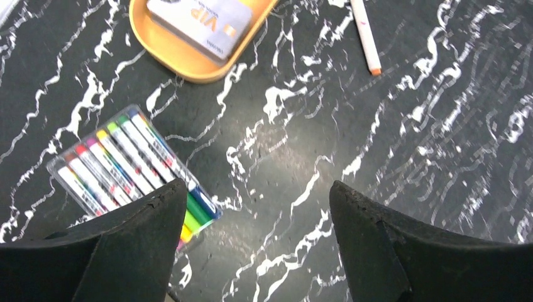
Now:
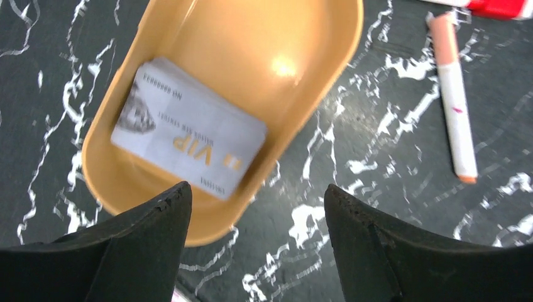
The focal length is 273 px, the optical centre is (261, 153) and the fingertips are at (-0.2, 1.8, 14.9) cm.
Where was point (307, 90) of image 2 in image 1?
out of view
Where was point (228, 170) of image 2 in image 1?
[226, 36]
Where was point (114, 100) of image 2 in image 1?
out of view
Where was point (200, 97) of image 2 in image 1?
out of view
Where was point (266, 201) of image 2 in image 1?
[247, 82]
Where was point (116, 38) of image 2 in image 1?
out of view
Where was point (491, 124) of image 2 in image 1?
[385, 41]
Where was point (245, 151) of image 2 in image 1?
[238, 24]
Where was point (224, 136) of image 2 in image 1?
[225, 12]
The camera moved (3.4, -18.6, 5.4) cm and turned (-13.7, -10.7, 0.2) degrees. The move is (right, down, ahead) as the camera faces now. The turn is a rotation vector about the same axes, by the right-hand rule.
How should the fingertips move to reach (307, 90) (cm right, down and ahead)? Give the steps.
Match in image 1: out of view, so can't triangulate
Estimated depth ≈ 18.0 cm
Right of the camera = (x - centre x) × depth / focal length = (307 - 261) × 18.0 / 273 = 3.0 cm
Down from the camera = (y - centre y) × depth / focal length = (90 - 153) × 18.0 / 273 = -4.2 cm
From the fingertips = (right, down, depth) - fingertips = (3.0, -4.2, 18.0) - (-0.2, 1.8, 14.9) = (3.2, -6.0, 3.1) cm
Between the fingers? no
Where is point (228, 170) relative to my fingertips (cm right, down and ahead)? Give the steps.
Match in image 1: (226, 36)
Lens distortion: small
With the camera's turn undone = (226, 36) rotated by (13.7, 10.7, -0.2) degrees = (275, -51)
Disparity in y = -51 - 170 = -221 px
Pixels from centre = -51 - 153 = -204 px
Depth = (focal length × move down - pixels from centre × move ahead) / disparity = (273 × (-18.6) - (-204) × 5.4) / (-221) = (-5077.8 - (-1101.6)) / (-221) = -3976.2 / (-221) = 18.0 cm
Right of the camera = (x - centre x) × depth / focal length = (228 - 261) × 18.0 / 273 = -2.2 cm
Down from the camera = (y - centre y) × depth / focal length = (170 - 153) × 18.0 / 273 = 1.1 cm
From the fingertips = (right, down, depth) - fingertips = (-2.2, 1.1, 18.0) - (-0.2, 1.8, 14.9) = (-2.0, -0.7, 3.1) cm
Between the fingers? no
